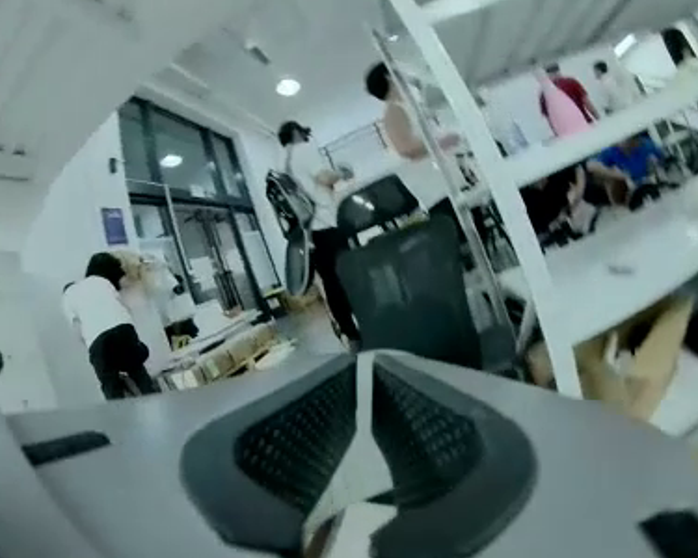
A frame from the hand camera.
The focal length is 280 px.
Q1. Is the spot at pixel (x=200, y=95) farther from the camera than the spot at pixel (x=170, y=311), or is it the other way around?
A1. The spot at pixel (x=200, y=95) is further away.

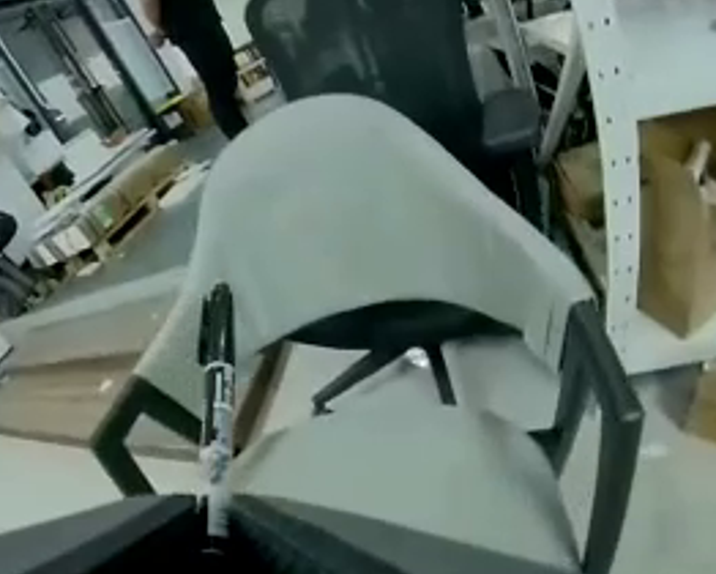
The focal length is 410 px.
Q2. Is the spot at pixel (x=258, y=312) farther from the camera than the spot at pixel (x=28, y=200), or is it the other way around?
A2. The spot at pixel (x=28, y=200) is further away.

